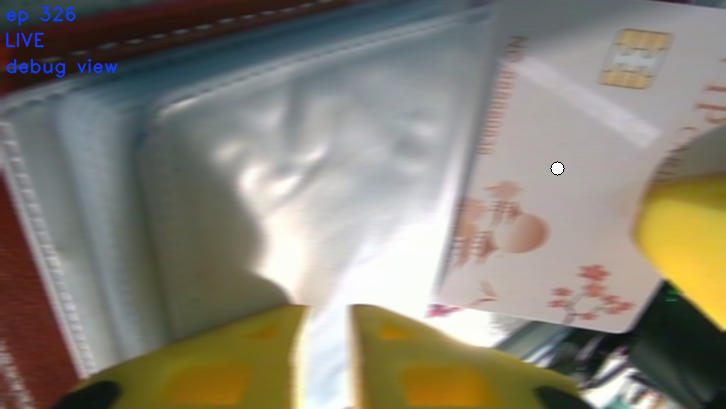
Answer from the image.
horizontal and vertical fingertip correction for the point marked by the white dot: Right: 4.6 cm, up: 2.1 cm.
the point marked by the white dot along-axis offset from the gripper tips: 2.3 cm.
